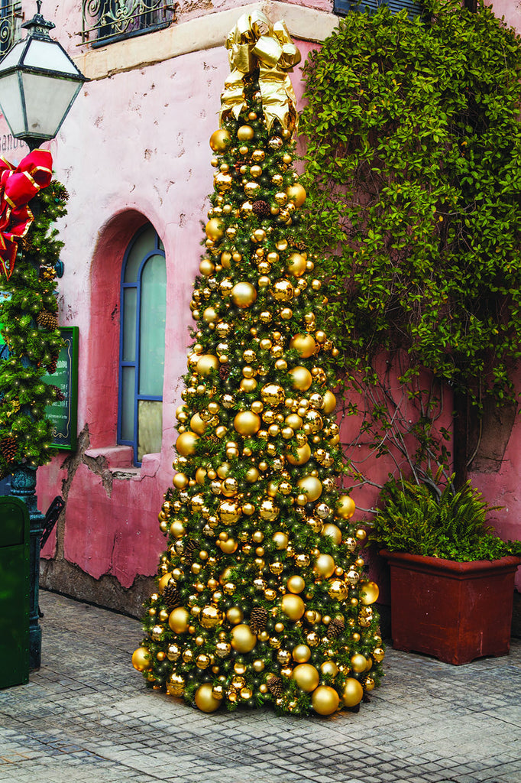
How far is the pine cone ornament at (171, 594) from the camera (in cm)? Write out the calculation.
Endpoints: (169, 579), (177, 606)
True span ≈ 15.9 cm
Span in the image = √((177 − 169)² + (606 − 579)²) = 28 px
Focal length ≈ 960 px
Depth = focal length × true span / span in the image = 960 × 15.9 / 28 = 545.1 cm
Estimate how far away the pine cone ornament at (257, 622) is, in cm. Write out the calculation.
Endpoints: (257, 607), (257, 634)
True span ≈ 15.1 cm
Span in the image = 634 − 607 = 27 px
Depth = focal length × true span / span in the image = 960 × 15.1 / 27 = 536.9 cm
